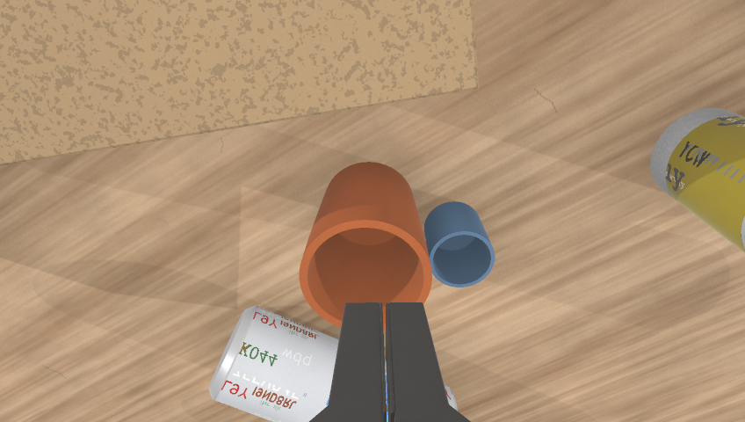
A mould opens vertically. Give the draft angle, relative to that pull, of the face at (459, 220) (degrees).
1°
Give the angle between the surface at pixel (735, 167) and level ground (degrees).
90°
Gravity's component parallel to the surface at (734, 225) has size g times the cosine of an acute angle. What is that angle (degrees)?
0°
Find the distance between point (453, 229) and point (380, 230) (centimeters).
4.3 centimeters
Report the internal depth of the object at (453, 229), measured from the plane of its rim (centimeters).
3.2 centimeters
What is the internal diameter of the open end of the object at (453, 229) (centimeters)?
2.8 centimeters
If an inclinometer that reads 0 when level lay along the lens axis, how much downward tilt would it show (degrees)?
64°
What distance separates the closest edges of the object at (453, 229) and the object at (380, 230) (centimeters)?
0.6 centimeters
